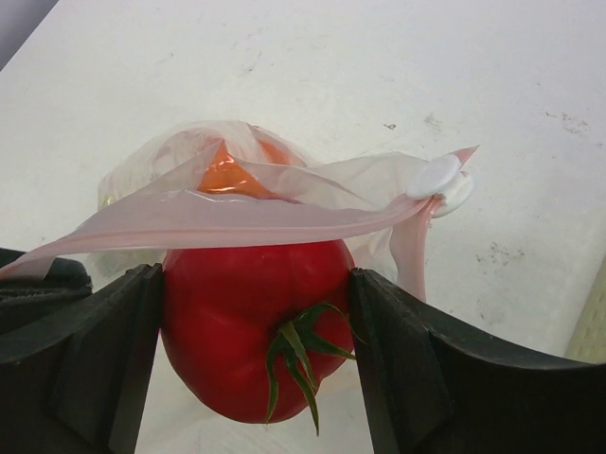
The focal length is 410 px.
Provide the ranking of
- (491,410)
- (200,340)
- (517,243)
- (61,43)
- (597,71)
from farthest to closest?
(61,43) → (597,71) → (517,243) → (200,340) → (491,410)

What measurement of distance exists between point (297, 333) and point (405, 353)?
0.171 ft

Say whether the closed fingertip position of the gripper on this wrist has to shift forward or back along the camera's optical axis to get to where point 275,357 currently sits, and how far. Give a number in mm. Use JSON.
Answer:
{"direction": "back", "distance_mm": 25}

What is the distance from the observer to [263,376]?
0.12 m

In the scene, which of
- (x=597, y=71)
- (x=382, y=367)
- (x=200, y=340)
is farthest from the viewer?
(x=597, y=71)

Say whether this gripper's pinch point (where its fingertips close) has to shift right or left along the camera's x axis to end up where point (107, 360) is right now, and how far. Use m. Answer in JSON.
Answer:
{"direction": "left", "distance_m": 0.017}

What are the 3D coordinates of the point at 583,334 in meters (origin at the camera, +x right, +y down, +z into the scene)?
(0.205, 0.079, 0.320)

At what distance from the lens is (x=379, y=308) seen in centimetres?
10.3

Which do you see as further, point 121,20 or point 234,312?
point 121,20

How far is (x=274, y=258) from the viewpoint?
11.9cm

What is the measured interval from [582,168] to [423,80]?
0.16 metres

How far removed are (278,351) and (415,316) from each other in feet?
0.15

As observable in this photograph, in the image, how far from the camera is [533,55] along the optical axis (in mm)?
414

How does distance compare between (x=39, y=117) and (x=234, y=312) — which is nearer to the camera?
(x=234, y=312)

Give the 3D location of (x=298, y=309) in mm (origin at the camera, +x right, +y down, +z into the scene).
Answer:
(-2, 25, 125)

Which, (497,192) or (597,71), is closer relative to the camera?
(497,192)

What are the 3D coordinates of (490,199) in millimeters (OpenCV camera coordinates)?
(163, -24, 375)

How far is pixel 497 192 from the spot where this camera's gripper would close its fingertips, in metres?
0.30

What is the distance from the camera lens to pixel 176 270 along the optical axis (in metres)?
0.12

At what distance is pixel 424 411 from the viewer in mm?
64

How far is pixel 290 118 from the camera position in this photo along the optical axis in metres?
0.41

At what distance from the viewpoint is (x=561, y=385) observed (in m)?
0.04

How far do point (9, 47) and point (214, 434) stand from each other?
1.709 feet

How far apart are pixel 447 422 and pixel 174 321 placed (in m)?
0.09

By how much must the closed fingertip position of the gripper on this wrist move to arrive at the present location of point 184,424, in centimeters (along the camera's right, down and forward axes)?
(-8.2, 14.8, 18.7)

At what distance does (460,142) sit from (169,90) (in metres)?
0.30

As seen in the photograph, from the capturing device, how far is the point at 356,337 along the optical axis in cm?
10.4
